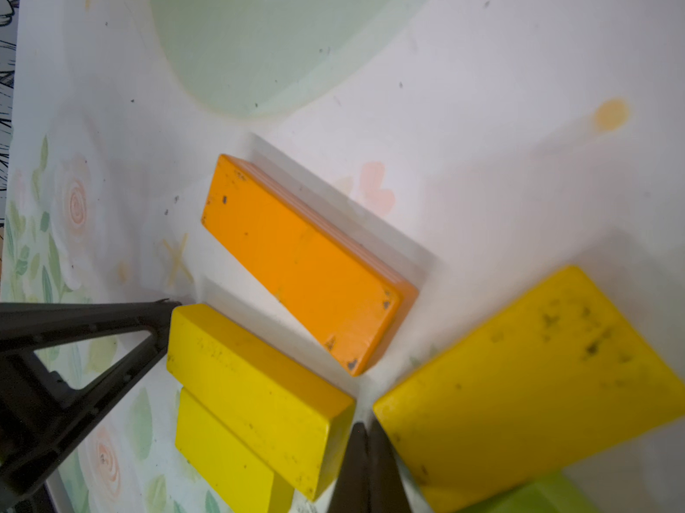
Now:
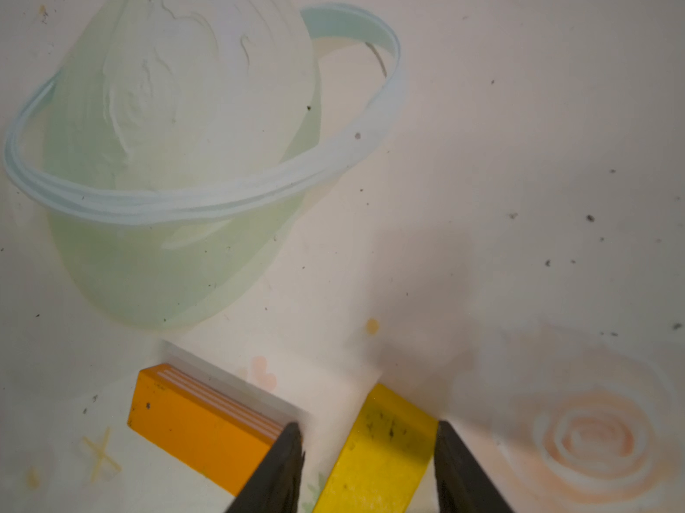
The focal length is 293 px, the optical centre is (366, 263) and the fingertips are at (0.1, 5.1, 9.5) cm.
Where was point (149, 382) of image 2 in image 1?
[228, 169]
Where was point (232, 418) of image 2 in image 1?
[325, 232]
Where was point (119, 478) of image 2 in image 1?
[191, 289]
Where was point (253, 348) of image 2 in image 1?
[367, 148]
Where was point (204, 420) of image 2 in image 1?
[288, 226]
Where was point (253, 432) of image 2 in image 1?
[351, 255]
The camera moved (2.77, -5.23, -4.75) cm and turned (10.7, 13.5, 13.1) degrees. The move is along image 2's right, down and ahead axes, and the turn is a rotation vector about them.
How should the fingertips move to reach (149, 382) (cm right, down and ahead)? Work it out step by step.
In image 1: (228, 169)
Lens distortion: small, but non-square pixels can throw off triangulation
Depth by eye ~ 14.3 cm
Right of the camera ~ -10.6 cm
Down from the camera ~ 5.4 cm
From the fingertips = (right, down, depth) - fingertips = (-10.6, 5.4, 14.3) - (0.1, 5.1, 9.5) = (-10.7, 0.3, 4.8) cm
Between the fingers? no
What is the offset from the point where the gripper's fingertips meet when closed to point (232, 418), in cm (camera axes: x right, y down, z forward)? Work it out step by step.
In image 1: (325, 232)
Lens distortion: small, but non-square pixels can throw off triangulation
Depth by eye ~ 13.3 cm
Right of the camera ~ -6.1 cm
Down from the camera ~ 6.5 cm
From the fingertips = (right, down, depth) - fingertips = (-6.1, 6.5, 13.3) - (0.1, 5.1, 9.5) = (-6.2, 1.4, 3.8) cm
Between the fingers? no
